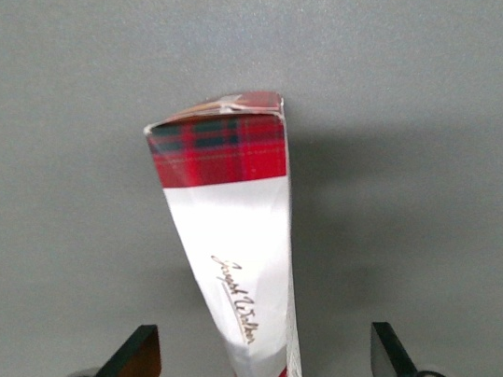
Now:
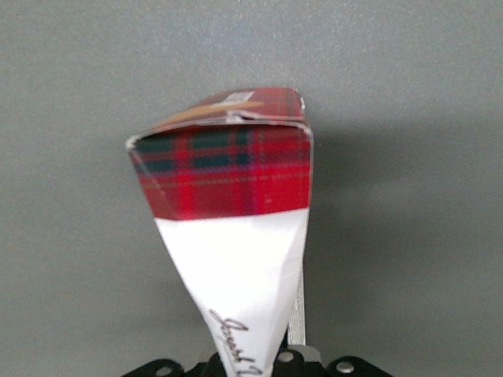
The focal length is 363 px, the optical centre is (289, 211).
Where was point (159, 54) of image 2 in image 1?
[170, 61]
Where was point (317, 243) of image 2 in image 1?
[308, 230]
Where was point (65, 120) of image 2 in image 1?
[86, 118]
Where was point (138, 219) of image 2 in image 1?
[149, 207]
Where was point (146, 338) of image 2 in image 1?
[154, 315]
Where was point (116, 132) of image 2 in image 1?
[131, 128]
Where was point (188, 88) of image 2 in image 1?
[196, 91]
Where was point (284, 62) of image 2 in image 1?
[280, 70]
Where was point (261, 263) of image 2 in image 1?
[257, 234]
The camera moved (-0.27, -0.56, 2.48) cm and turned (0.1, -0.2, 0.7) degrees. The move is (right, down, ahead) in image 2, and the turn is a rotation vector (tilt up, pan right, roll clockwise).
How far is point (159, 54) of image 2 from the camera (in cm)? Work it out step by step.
Same point in image 1: (170, 61)
Lens distortion: small
Corrected for the turn = (170, 61) rotated by (-0.1, 0.2, -0.7) degrees = (170, 63)
Parallax in x = 170 - 159 = 11 px
Pixels from centre = 170 - 289 = -119 px
Depth = (focal length * move right - pixels from centre * move ahead) / parallax = (363 * (-0.27) - (-119) * 2.48) / 11 = (-98.01 - (-295.12)) / 11 = 197.11 / 11 = 17.9 cm
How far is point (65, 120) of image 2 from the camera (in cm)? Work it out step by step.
Same point in image 1: (86, 118)
Lens distortion: small
Corrected for the turn = (86, 118) rotated by (-0.1, 0.2, -0.7) degrees = (87, 121)
Parallax in x = 87 - 65 = 22 px
Pixels from centre = 87 - 289 = -202 px
Depth = (focal length * move right - pixels from centre * move ahead) / parallax = (363 * (-0.27) - (-202) * 2.48) / 22 = (-98.01 - (-500.96)) / 22 = 402.95 / 22 = 18.3 cm
